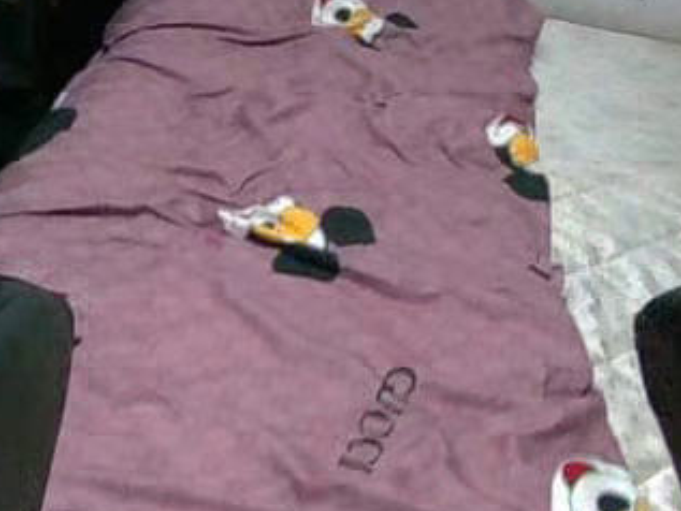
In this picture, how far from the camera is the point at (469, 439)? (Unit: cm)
57.6 cm

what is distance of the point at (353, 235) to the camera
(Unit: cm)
74.8 cm

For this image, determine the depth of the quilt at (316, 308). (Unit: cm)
66.2 cm

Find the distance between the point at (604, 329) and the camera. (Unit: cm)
73.8 cm

